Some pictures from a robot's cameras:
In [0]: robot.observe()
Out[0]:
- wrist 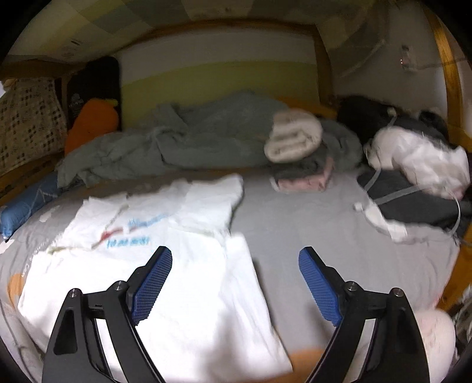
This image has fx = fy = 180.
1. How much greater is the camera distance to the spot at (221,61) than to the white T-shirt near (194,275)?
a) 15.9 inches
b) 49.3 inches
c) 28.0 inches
c)
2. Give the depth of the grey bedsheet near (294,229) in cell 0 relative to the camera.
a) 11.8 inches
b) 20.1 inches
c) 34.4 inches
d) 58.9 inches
a)
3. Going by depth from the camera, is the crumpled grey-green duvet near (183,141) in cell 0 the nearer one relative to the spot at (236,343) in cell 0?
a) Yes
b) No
b)
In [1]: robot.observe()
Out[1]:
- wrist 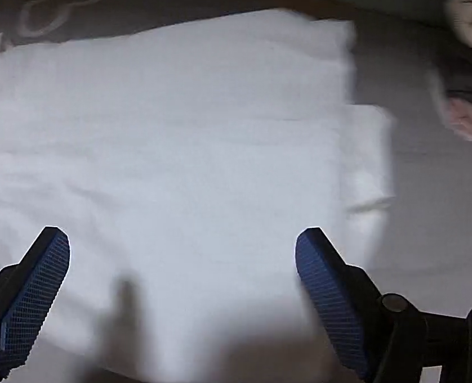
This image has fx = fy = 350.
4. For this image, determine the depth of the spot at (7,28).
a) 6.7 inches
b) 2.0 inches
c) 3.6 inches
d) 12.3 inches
d)
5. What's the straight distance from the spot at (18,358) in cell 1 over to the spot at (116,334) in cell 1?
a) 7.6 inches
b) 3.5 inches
b)
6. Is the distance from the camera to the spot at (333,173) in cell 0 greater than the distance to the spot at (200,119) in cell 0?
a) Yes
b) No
b)
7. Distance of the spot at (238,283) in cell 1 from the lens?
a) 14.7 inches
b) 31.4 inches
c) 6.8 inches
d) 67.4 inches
c)
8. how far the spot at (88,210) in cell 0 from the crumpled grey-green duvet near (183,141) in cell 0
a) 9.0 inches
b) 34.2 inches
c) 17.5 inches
c)
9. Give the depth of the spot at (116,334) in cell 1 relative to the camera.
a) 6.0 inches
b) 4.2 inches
a)
